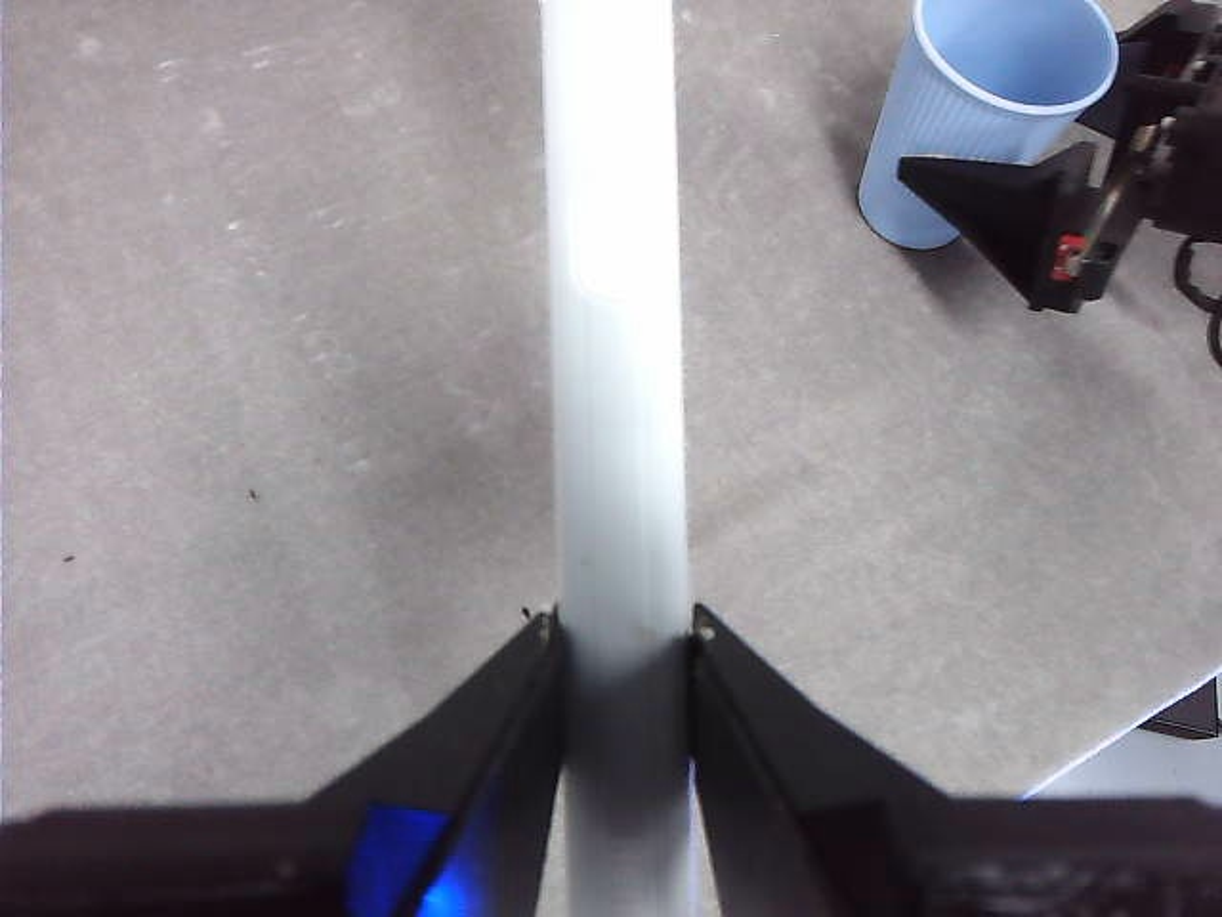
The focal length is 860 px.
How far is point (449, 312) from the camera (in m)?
0.403
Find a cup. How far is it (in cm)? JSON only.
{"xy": [995, 75], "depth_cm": 40.0}
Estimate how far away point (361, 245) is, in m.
0.413
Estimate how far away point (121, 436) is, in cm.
36.9
